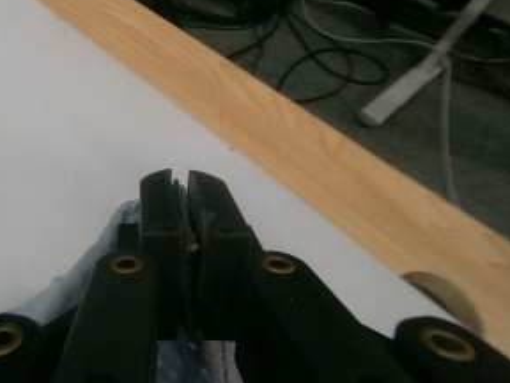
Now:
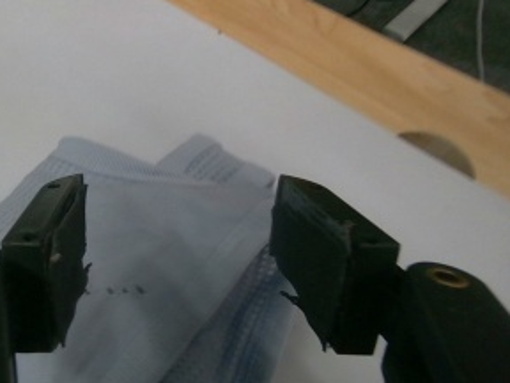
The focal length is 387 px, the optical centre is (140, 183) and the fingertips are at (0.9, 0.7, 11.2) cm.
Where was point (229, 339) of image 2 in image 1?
out of view
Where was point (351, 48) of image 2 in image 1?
[357, 173]
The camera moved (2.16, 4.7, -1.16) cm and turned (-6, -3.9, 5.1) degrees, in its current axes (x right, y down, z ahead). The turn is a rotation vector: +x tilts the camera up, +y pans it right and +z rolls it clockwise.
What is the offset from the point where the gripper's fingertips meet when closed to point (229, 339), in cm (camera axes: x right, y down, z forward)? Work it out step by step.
In image 1: out of view, so can't triangulate
Estimated depth ≈ 16.0 cm
Right of the camera = (x − centre x) × depth / focal length = (229 − 140) × 16.0 / 387 = 3.7 cm
Down from the camera = (y − centre y) × depth / focal length = (339 − 183) × 16.0 / 387 = 6.4 cm
From the fingertips = (right, down, depth) − fingertips = (3.7, 6.4, 16.0) − (0.9, 0.7, 11.2) = (2.8, 5.7, 4.8) cm
Is that point where the fingertips would close? no
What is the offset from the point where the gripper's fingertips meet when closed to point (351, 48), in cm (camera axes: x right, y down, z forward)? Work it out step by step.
In image 1: (357, 173)
Lens distortion: small
Without the rotation = (357, 173) rotated by (6, 3.9, -5.1) degrees = (392, 109)
Disparity in y = 109 − 48 = 61 px
Pixels from centre = 109 − 183 = -74 px
Depth = (focal length × move down − pixels from centre × move ahead) / disparity = (387 × 4.7 − (-74) × (-1.16)) / 61 = (1818.9 − 85.84) / 61 = 1733.06 / 61 = 28.4 cm
Right of the camera = (x − centre x) × depth / focal length = (351 − 140) × 28.4 / 387 = 15.5 cm
Down from the camera = (y − centre y) × depth / focal length = (48 − 183) × 28.4 / 387 = -9.9 cm
From the fingertips = (right, down, depth) − fingertips = (15.5, -9.9, 28.4) − (0.9, 0.7, 11.2) = (14.6, -10.6, 17.2) cm
Is that point where the fingertips would close? no
